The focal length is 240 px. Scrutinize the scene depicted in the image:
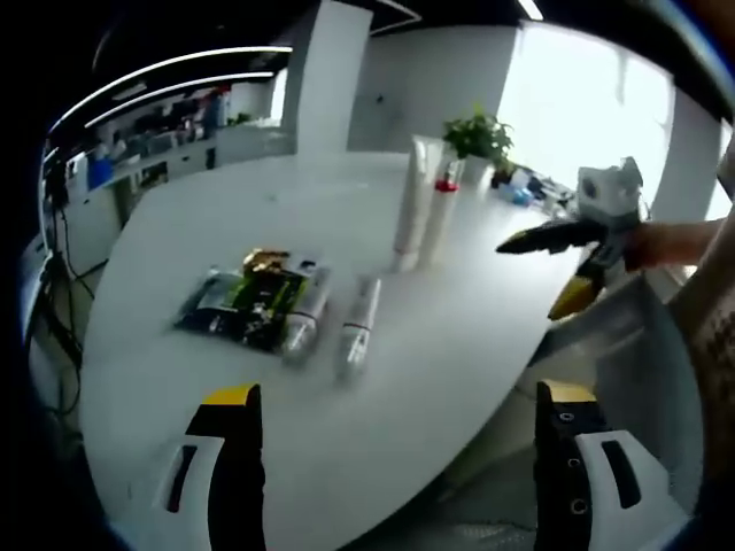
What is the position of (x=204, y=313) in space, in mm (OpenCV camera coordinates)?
(-215, 37, 220)

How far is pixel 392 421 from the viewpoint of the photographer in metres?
0.180

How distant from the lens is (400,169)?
917mm

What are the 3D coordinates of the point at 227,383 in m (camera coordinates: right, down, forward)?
(-0.148, 0.093, 0.172)

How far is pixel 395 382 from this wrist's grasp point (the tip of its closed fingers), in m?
0.097

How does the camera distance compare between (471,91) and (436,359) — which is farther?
(471,91)

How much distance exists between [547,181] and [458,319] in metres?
1.480

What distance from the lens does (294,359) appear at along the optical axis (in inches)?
8.28

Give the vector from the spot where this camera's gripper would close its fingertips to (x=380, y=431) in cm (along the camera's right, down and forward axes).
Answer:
(-0.5, 7.1, 4.7)

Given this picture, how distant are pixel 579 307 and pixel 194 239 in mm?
564

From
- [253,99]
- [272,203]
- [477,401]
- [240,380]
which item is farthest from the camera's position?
[253,99]

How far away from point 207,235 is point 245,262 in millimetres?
146

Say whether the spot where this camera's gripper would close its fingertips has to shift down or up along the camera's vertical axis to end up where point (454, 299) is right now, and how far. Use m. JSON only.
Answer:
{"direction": "up", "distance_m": 0.028}

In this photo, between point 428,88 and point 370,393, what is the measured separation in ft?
9.926

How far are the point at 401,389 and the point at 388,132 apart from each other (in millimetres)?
3189

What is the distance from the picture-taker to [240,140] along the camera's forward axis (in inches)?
35.95

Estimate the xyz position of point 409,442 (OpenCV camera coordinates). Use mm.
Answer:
(15, 130, 166)

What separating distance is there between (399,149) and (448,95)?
0.956 m

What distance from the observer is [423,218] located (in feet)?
1.021

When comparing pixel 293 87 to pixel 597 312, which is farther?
pixel 293 87

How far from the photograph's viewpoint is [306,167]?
779 mm

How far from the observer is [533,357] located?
0.256m

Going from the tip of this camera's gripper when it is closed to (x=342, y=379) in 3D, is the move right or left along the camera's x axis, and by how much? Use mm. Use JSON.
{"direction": "left", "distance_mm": 40}

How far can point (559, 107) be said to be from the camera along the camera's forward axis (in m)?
1.368

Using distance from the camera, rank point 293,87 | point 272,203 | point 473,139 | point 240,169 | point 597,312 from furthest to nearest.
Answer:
point 293,87 → point 473,139 → point 240,169 → point 272,203 → point 597,312

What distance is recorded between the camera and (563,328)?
278 millimetres

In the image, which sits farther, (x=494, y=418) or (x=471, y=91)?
(x=471, y=91)
